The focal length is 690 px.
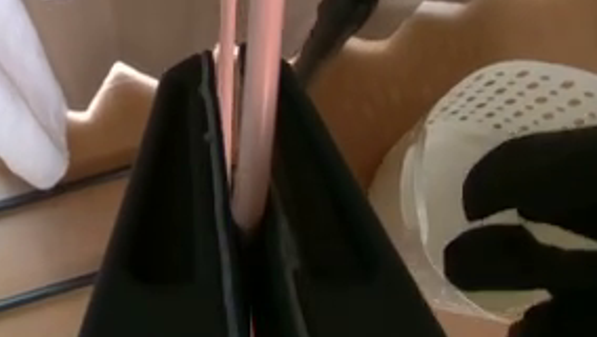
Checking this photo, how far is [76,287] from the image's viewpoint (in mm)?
1154

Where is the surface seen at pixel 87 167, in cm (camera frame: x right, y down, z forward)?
(-38.1, -0.1, 121.2)

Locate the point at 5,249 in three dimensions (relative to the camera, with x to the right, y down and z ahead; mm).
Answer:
(-504, 142, 1139)

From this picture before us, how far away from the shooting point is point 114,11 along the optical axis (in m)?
1.012

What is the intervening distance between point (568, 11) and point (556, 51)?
0.102 m

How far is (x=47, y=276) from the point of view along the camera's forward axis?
1146mm

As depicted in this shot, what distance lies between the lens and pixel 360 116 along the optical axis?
53.91 inches

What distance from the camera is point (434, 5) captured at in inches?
57.84

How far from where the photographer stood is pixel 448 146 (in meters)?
1.375

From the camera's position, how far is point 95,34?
1.037 m

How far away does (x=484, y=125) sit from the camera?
1322 mm

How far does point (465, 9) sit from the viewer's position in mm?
1482

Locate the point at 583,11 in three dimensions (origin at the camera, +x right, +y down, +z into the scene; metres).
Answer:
(0.584, -0.331, 1.530)
